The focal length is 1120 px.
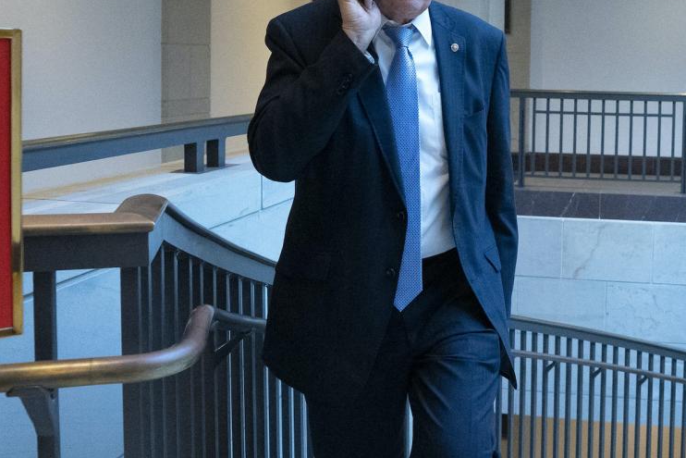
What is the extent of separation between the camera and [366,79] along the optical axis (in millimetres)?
2040

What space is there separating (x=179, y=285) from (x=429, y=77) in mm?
619

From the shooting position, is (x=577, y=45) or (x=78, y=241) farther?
(x=577, y=45)

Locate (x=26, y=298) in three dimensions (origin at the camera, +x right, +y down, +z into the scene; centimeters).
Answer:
(-82, 18, 291)

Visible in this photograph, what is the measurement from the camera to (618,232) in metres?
9.91

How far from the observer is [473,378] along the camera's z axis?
2.11 metres

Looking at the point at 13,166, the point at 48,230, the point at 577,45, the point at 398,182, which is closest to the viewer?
the point at 13,166

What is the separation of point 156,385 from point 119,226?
41 cm

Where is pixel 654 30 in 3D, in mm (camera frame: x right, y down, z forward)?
(3855, -2463, 13705)

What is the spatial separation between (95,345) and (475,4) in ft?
24.6

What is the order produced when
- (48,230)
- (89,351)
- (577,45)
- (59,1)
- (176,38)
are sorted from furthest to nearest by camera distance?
(577,45)
(176,38)
(59,1)
(89,351)
(48,230)

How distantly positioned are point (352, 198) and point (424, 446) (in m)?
0.48

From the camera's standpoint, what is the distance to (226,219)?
5.53m

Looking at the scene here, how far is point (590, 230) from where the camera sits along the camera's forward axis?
997cm

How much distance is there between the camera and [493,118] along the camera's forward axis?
2254 mm

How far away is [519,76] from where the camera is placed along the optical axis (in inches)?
568

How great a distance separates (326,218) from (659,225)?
8157mm

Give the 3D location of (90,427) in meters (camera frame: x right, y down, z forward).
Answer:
(-0.67, 0.53, 2.98)

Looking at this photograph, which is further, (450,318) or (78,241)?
(450,318)

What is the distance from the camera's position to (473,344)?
2.12 m

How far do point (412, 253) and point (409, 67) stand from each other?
0.35 m

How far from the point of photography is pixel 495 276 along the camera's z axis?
85.8 inches

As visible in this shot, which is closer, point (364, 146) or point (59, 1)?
point (364, 146)
